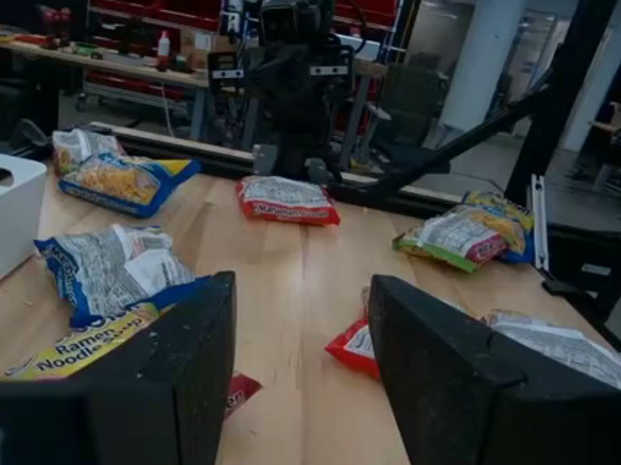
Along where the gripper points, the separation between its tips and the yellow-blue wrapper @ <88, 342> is 5.8 inches.
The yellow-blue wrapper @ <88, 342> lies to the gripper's left.
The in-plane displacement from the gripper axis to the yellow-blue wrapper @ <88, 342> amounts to 4.8 inches to the left and 4.6 inches down.
